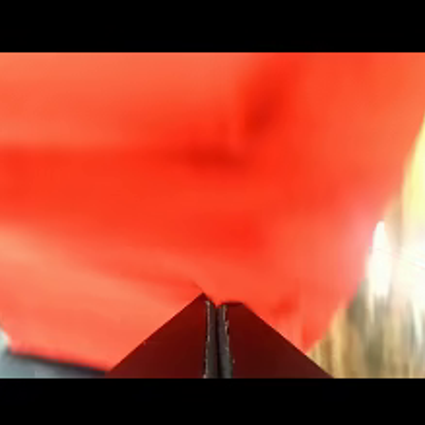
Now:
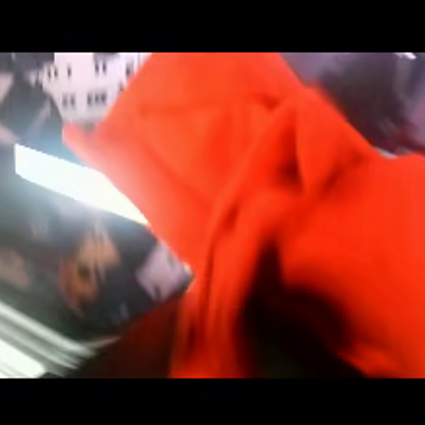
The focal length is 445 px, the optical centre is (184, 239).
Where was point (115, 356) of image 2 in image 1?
on the gripper
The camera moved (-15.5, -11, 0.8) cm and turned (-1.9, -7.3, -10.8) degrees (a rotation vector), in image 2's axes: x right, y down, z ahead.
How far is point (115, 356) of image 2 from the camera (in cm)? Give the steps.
Same point in image 1: it moves with the camera, so can't triangulate
Estimated depth ≈ 11.0 cm
